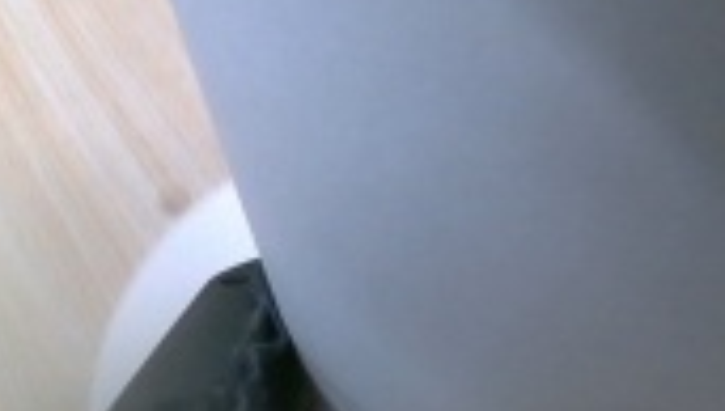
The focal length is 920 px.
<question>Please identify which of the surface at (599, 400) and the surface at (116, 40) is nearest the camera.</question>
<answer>surface at (599, 400)</answer>
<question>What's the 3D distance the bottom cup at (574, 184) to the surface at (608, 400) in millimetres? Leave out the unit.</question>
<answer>20</answer>
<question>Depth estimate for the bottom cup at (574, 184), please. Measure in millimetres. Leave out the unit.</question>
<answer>49</answer>
